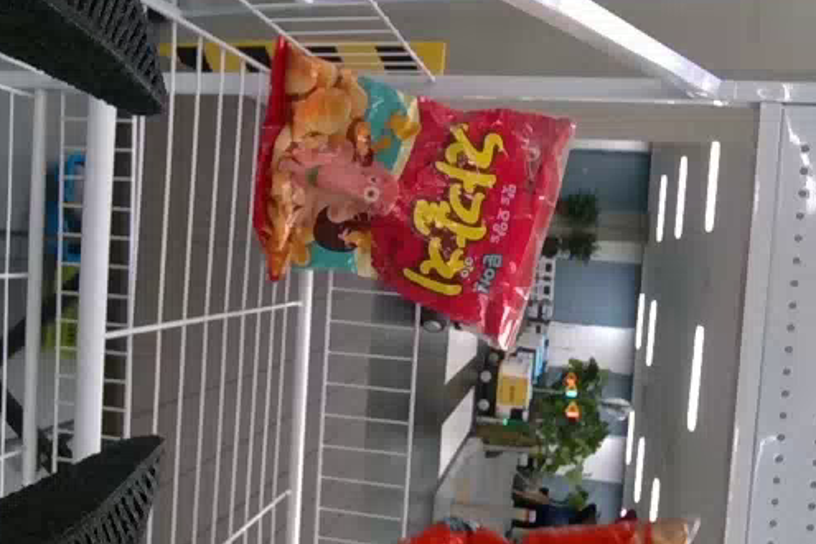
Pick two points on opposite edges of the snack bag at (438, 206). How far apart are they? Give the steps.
Actual span ≈ 20.9 cm
Opposite edges: (260, 156), (542, 236)
Apparent span = sqrt((542 - 260)^2 + (236 - 156)^2) = 293 px
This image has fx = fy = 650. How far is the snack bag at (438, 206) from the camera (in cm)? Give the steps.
Depth = focal length * actual span / apparent span = 650 * 20.9 / 293 = 46.4 cm
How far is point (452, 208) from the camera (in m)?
0.44
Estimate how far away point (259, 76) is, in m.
0.54
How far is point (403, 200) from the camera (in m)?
0.43
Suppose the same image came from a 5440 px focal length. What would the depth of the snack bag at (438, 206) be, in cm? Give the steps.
Depth = focal length * actual span / apparent span = 5440 * 20.9 / 293 = 388.0 cm
